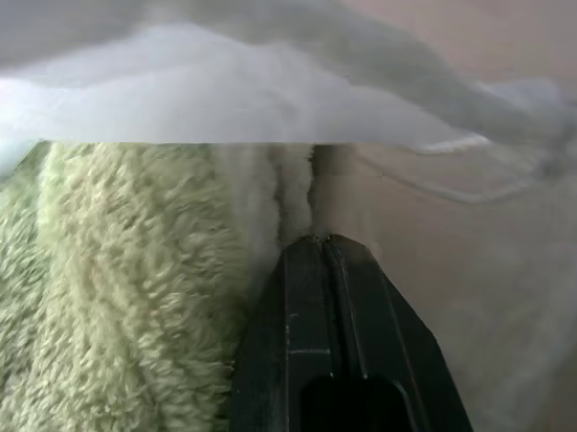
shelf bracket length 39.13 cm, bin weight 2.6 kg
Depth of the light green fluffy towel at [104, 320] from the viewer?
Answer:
About 0.070 m
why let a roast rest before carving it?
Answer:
Resting lets the juices settle so less runs out when you cut it.
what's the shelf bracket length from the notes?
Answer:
The shelf bracket is 39.13 cm long.
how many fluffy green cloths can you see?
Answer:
There is one fluffy green cloth.
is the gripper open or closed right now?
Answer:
The gripper looks closed, with its black fingers together.
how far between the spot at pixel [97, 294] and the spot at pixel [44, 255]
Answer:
About 0.019 m
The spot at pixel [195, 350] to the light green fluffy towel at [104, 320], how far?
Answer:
About 0.017 m
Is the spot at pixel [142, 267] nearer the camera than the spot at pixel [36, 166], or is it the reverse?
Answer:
The spot at pixel [142, 267]
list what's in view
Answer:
fluffy light green fabric, whitish translucent sheet, black gripper fingers, pale beige surface
